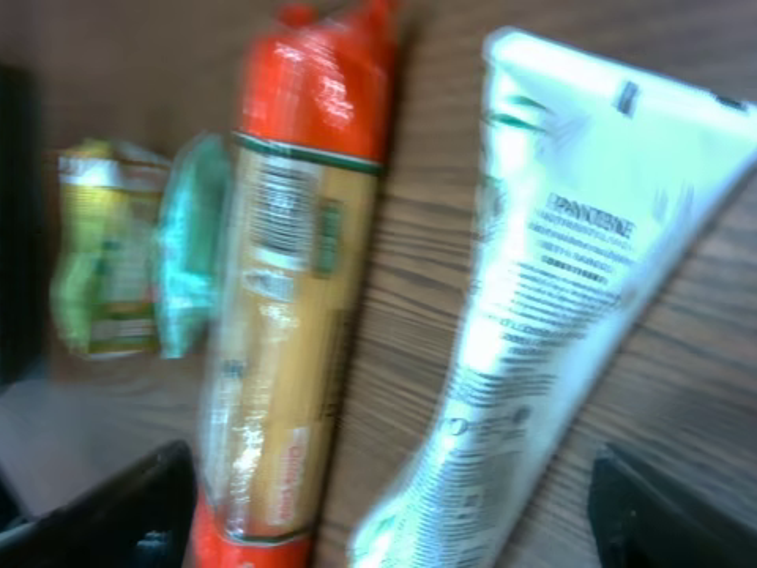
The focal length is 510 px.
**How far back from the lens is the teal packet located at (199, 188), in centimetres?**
25.2 centimetres

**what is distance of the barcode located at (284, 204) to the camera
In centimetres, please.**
21.2 centimetres

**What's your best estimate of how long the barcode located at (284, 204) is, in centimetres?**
4.4 centimetres

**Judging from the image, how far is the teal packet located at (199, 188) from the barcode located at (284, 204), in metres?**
0.066 metres

